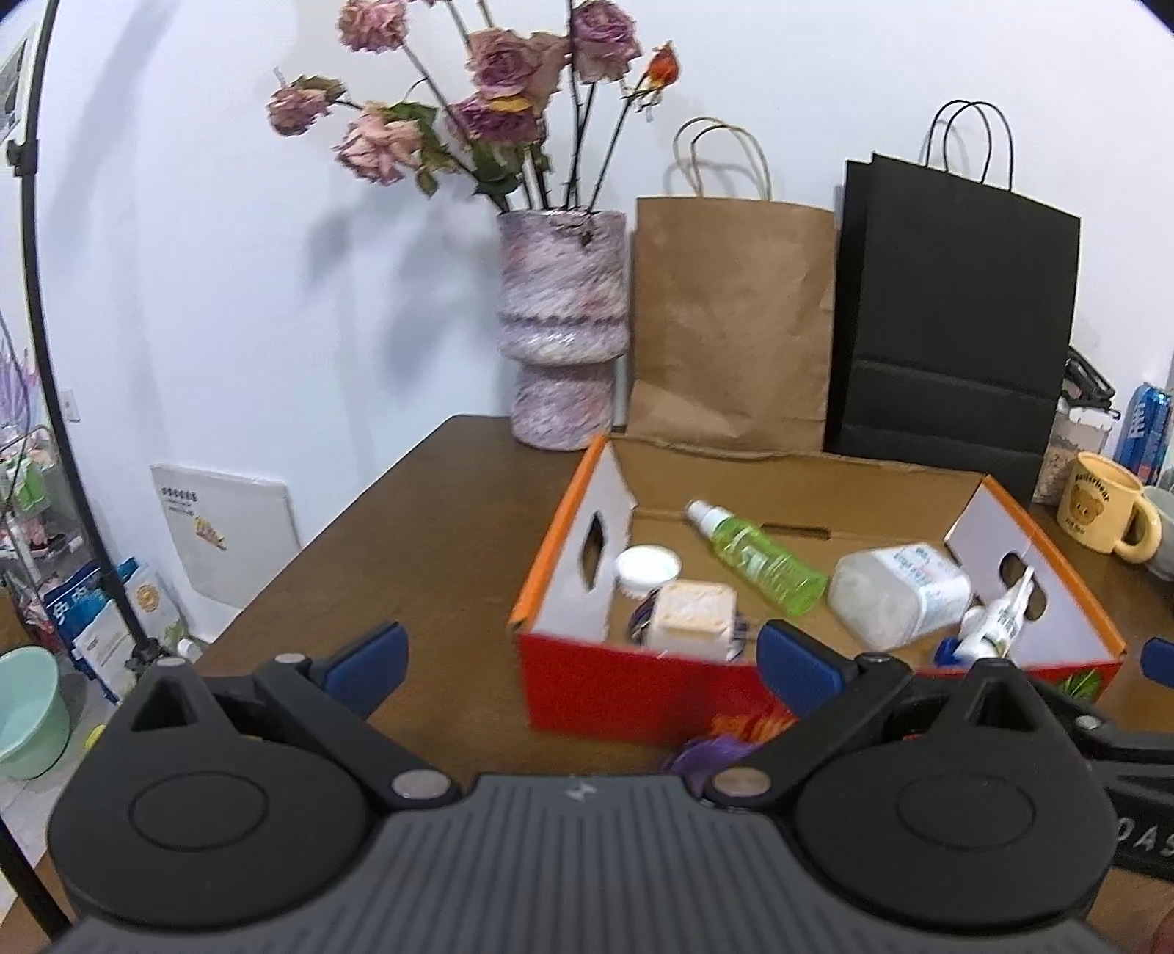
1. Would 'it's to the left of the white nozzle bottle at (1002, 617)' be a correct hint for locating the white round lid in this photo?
yes
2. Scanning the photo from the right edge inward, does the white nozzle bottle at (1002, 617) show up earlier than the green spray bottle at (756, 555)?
yes
